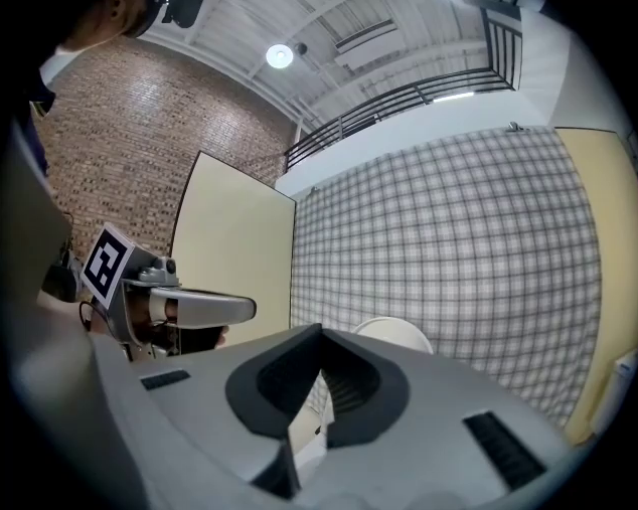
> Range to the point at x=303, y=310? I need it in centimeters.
109.5 cm
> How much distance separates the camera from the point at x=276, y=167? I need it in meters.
2.888 m
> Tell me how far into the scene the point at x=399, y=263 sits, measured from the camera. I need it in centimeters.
63.4 cm
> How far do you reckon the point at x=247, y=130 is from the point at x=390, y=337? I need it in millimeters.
3684 mm
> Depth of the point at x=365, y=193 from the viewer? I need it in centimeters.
79.5 cm
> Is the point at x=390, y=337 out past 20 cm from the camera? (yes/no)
yes
